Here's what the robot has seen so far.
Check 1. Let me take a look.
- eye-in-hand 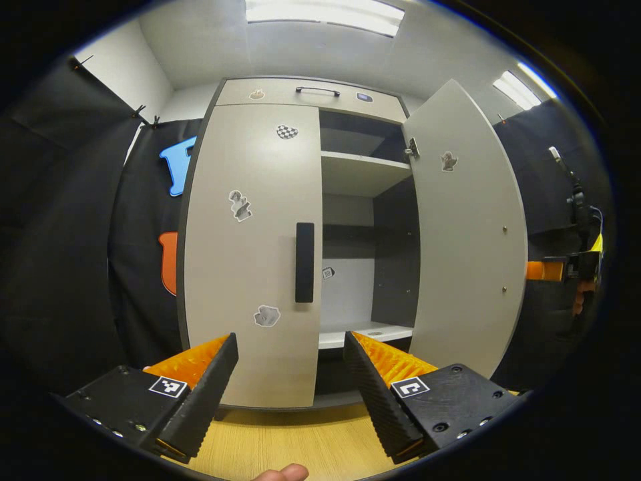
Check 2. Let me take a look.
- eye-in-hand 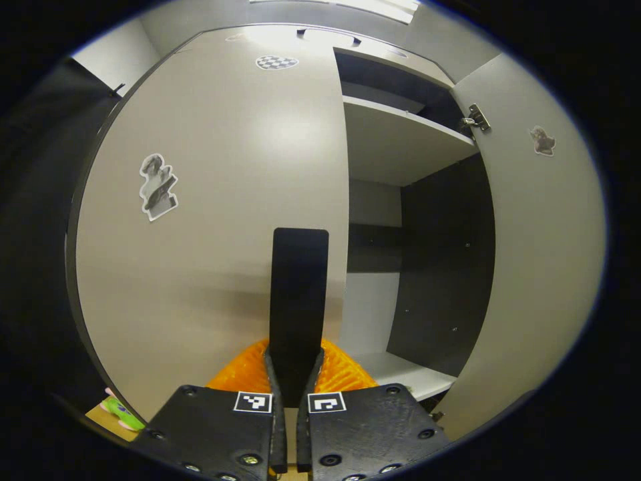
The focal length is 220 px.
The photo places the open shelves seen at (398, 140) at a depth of 0.252 meters.
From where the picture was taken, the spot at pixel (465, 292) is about 0.258 meters away.
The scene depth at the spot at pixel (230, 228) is 0.129 meters.
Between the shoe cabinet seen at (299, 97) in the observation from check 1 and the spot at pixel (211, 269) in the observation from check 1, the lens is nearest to the spot at pixel (211, 269) in the observation from check 1.
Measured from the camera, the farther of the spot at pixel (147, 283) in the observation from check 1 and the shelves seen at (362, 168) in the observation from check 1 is the spot at pixel (147, 283) in the observation from check 1.
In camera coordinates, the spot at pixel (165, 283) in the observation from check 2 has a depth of 0.115 meters.
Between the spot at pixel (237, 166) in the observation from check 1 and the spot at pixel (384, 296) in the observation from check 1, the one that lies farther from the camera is the spot at pixel (384, 296) in the observation from check 1.
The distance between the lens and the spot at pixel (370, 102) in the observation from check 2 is 0.186 meters.
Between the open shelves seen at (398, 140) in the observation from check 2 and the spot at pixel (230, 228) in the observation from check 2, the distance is 0.255 meters.
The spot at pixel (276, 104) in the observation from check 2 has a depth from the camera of 0.143 meters.
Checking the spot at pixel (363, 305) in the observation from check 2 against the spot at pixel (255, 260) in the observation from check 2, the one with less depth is the spot at pixel (255, 260) in the observation from check 2.
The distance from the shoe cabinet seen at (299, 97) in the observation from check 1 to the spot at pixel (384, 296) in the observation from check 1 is 0.633 meters.
